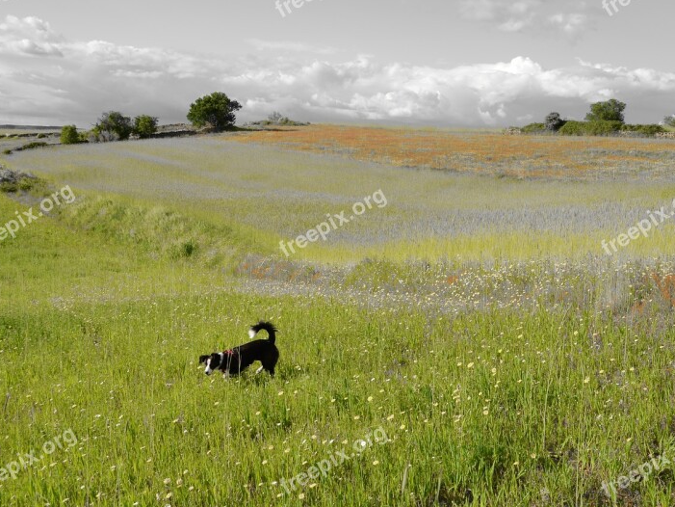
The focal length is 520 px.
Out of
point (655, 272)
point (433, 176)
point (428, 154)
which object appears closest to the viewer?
point (655, 272)

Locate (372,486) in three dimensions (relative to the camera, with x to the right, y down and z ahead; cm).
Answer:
(28, 184, 413)

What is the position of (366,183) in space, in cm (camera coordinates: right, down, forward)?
(230, -552, 4122)

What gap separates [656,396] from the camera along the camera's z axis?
4872mm

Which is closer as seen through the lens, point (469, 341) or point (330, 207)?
point (469, 341)

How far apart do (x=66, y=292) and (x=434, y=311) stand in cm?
1252

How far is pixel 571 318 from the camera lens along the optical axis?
8.04 m

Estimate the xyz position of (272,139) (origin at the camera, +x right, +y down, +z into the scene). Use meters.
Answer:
(-9.63, -16.84, 77.36)

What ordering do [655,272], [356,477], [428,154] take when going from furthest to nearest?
[428,154], [655,272], [356,477]

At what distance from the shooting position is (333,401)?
577cm

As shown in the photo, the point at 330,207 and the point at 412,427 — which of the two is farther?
the point at 330,207

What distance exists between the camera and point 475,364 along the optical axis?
6214 millimetres

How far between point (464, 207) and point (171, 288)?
17.7m

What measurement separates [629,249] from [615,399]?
9658 mm

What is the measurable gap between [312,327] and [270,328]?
2.48m

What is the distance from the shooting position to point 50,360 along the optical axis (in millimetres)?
9456

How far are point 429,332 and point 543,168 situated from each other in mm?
38980

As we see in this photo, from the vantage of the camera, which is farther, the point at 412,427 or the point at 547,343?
the point at 547,343

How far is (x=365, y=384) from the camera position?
629 cm

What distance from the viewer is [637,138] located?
63244 millimetres

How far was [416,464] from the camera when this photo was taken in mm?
4142

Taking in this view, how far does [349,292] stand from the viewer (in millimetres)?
13303

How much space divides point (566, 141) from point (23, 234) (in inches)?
2183
